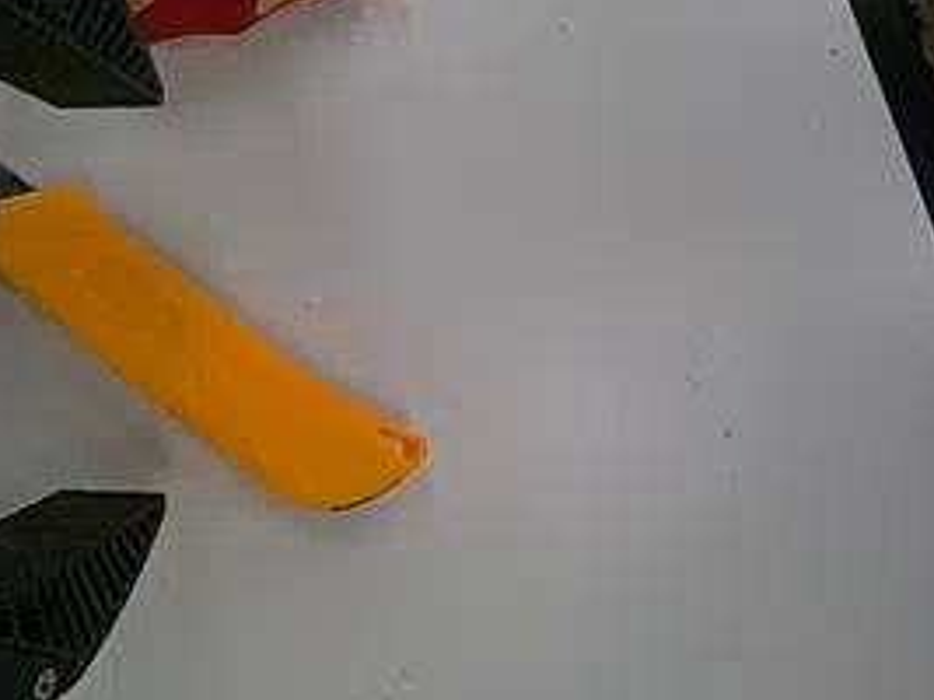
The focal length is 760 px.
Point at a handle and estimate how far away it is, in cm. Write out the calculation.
Location: (292, 428)
Edges: (158, 402), (226, 309)
Apparent size = √((226 − 158)² + (402 − 309)²) = 115 px
Actual size ≈ 2.9 cm
Distance from the camera = focal length × actual size / apparent size = 760 × 2.9 / 115 = 19.2 cm
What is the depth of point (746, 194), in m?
0.348
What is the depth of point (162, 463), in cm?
20.1
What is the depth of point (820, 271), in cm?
36.4
